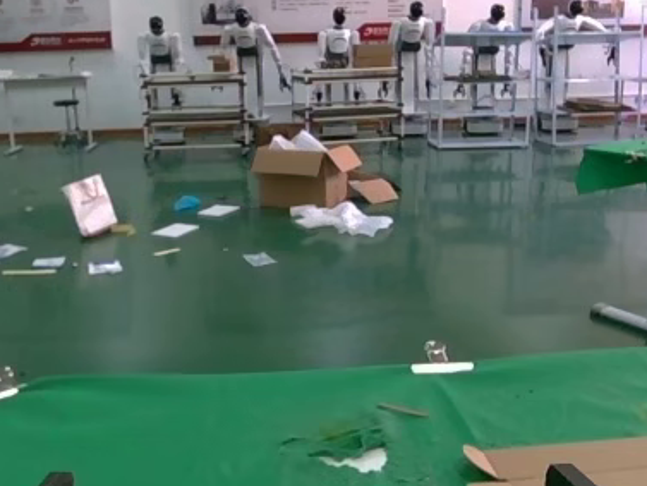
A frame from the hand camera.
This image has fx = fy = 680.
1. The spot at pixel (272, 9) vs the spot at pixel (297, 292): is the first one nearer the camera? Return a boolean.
False
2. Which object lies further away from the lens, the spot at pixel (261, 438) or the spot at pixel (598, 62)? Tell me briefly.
The more distant is the spot at pixel (598, 62).
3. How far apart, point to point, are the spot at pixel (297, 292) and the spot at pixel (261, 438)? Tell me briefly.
Close to 2.52 metres.
